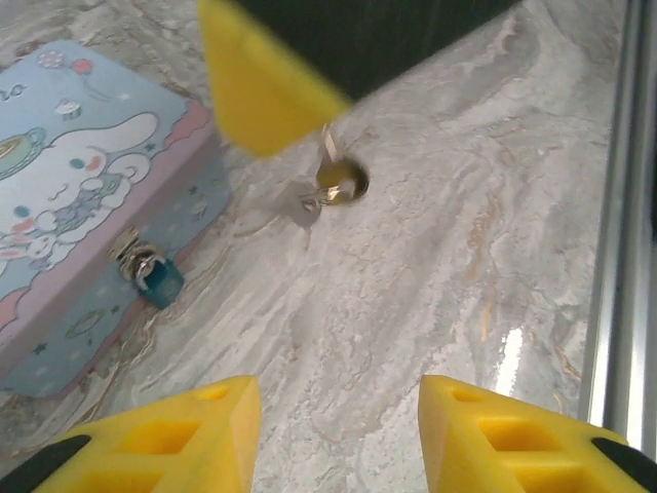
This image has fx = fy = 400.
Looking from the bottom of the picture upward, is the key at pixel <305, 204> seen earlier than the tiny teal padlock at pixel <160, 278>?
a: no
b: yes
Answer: a
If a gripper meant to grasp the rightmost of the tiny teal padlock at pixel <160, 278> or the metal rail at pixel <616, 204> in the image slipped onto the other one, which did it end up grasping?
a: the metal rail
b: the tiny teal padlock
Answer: b
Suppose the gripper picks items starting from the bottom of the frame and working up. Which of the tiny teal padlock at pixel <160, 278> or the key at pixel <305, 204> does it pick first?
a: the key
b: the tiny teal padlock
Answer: b
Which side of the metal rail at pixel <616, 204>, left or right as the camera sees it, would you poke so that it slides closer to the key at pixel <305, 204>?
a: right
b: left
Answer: a
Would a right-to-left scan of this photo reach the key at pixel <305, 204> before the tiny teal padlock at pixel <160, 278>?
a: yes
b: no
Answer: a
